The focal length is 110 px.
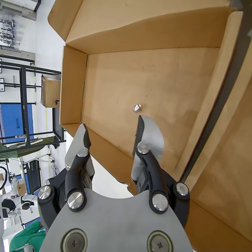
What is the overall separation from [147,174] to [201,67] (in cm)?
15.3

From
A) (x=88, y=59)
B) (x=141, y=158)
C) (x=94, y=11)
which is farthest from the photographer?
(x=88, y=59)

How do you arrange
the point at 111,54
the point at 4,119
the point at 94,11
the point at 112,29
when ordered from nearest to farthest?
the point at 112,29 → the point at 94,11 → the point at 111,54 → the point at 4,119

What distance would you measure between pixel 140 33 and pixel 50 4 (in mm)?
3605

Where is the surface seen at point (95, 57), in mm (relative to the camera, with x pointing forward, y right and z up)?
(288, -81, 173)

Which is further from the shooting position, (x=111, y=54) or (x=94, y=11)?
(x=111, y=54)

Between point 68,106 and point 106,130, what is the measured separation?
0.135 meters

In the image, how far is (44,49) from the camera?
2517 mm

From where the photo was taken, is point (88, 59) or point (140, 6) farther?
point (88, 59)

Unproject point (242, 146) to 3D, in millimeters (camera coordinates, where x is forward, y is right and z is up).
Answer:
(128, 133, -24)

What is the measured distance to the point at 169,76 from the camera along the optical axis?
0.577ft

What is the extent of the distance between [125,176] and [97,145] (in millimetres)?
105

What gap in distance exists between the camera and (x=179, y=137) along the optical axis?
174 millimetres

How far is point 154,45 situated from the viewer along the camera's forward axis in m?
0.172

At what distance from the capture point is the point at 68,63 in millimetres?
278

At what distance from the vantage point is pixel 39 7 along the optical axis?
106.64 inches

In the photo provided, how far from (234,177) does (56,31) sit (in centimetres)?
41.4

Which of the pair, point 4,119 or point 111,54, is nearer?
point 111,54

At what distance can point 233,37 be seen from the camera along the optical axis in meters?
0.076

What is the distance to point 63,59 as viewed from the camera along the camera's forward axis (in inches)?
10.52

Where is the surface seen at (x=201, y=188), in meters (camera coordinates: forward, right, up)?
(0.161, 0.106, -0.089)

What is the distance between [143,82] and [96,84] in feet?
0.475

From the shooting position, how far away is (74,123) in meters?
0.349
